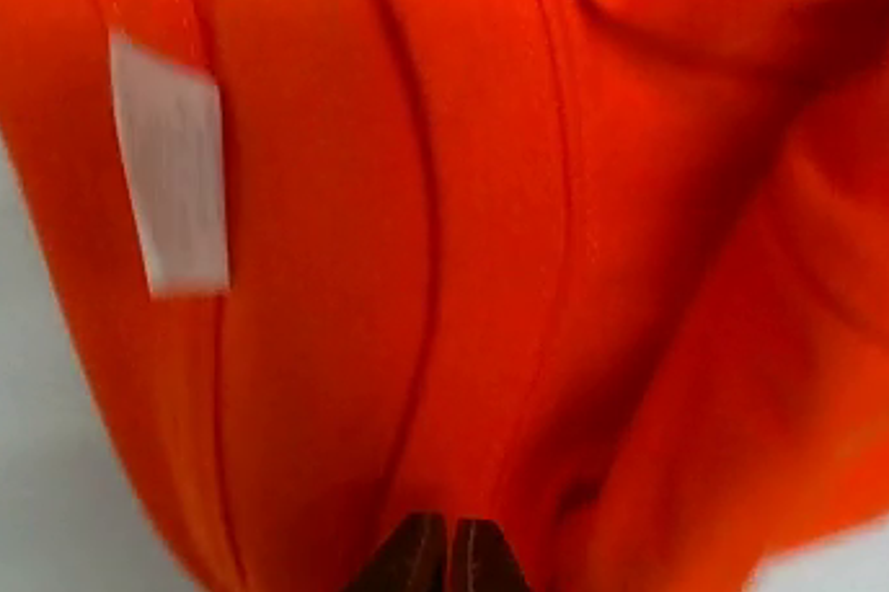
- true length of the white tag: 3.0 centimeters
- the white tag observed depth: 13.0 centimeters
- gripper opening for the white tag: 1.2 centimeters
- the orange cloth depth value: 15.5 centimeters
